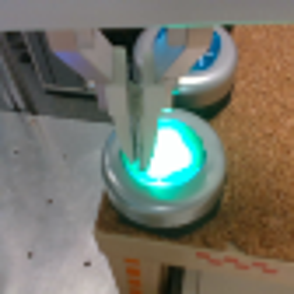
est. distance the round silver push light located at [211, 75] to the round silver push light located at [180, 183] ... 7.4 cm
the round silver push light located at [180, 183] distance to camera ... 18.2 cm
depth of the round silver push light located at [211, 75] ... 21.9 cm
